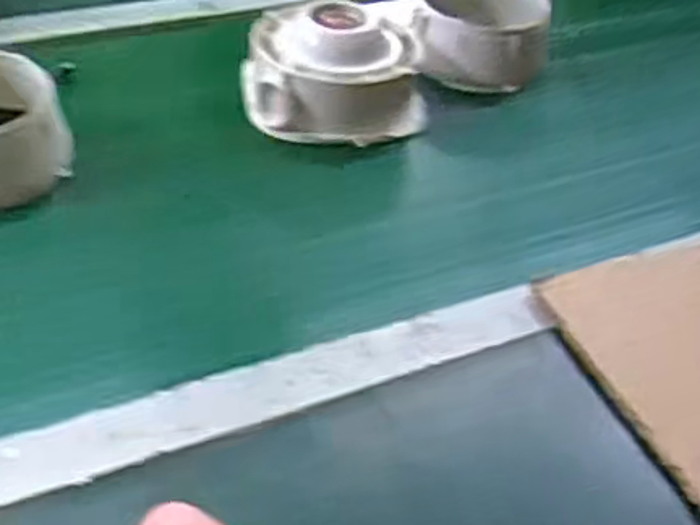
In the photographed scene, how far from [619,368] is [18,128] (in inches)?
15.57

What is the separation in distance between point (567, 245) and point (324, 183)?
0.18 meters

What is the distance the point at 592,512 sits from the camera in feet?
1.45

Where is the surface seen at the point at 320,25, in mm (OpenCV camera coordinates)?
(-22, -177, 679)

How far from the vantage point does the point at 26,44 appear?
0.71 meters

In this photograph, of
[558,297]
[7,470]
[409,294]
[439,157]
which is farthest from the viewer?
[439,157]

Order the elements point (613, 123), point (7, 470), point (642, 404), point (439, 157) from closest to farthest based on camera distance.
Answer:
point (7, 470) → point (642, 404) → point (439, 157) → point (613, 123)

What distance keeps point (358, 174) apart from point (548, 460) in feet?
0.93

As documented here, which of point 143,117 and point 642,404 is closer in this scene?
point 642,404

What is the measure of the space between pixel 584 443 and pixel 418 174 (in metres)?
0.26

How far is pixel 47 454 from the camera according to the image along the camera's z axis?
43.2cm

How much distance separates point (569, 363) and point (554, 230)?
0.13 meters

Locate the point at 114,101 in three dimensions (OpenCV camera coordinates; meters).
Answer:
(-0.180, -0.123, 0.693)

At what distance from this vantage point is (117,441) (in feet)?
1.45

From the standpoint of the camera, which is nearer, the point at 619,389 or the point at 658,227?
the point at 619,389

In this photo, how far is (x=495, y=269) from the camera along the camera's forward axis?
613 millimetres

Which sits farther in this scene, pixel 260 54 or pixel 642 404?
pixel 260 54

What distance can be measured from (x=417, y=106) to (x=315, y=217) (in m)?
0.14

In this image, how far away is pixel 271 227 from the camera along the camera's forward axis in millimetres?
651

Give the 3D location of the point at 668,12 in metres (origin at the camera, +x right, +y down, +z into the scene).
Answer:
(0.331, -0.260, 0.957)

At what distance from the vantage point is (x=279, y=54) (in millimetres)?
670

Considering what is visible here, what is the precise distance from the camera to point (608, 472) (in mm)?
456

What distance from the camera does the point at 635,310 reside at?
530 mm
